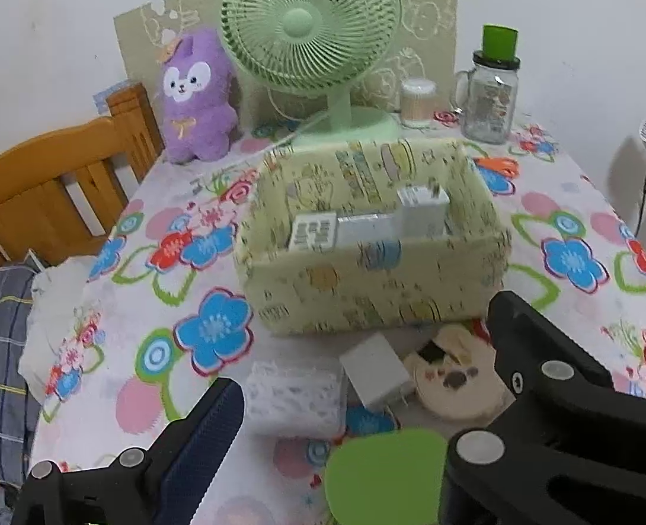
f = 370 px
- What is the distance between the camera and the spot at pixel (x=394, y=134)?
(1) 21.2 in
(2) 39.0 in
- 1
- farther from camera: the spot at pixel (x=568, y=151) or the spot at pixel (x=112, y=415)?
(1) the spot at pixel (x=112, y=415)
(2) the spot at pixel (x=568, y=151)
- 2
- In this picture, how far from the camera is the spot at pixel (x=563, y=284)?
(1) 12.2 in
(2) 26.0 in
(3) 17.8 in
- 1
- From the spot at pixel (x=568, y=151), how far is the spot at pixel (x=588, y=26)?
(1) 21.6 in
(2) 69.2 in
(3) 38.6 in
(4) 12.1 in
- 4
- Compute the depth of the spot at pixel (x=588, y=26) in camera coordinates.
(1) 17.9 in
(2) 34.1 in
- 1
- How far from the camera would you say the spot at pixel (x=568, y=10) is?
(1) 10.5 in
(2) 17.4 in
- 2
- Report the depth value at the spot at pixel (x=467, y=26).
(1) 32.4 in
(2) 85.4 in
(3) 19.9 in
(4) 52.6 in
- 3
